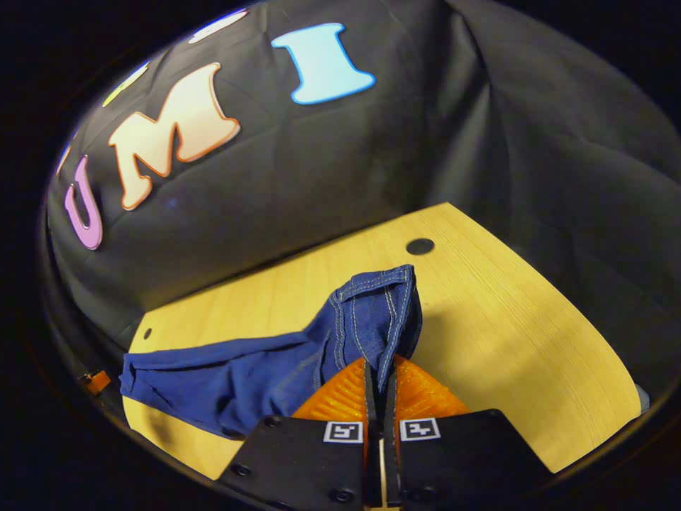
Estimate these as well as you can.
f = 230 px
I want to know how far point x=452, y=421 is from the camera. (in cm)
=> About 5.2 centimetres.
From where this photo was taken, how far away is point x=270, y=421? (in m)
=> About 0.060 metres.
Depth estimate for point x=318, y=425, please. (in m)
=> About 0.060 metres.
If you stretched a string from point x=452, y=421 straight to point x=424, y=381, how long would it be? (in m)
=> About 0.042 metres.
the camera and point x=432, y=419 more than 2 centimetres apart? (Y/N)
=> Y.
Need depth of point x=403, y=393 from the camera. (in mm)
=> About 86 millimetres.
